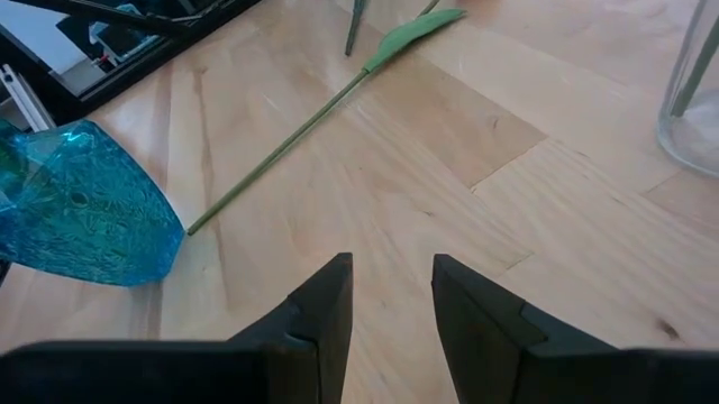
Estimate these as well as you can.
### A curtain is lowered over the photo from its top edge. Which of the green stem at pixel [303, 130] or the blue vase at pixel [91, 228] gets covered first?
The green stem

### If a tracker's offset is estimated x minus true x (rightward positive), and it put the estimate on the green stem at pixel [303, 130] when the truth was the blue vase at pixel [91, 228], is the offset negative or positive?
Positive

### To crop this photo so the blue vase at pixel [91, 228] stays in but the green stem at pixel [303, 130] is cut off, which side should I trim from, left or right?
Right

